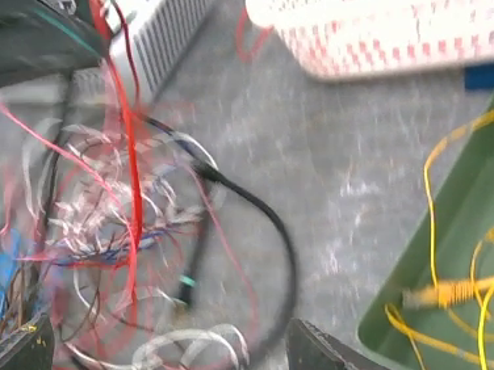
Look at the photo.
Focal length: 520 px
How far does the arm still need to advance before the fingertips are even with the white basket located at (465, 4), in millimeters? Looks like 268 millimeters.
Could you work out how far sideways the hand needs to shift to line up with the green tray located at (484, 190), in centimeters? 22.5 centimeters right or so.
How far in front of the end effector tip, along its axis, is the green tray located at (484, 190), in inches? Looks like 7.6 inches.
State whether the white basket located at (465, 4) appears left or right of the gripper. That's right.
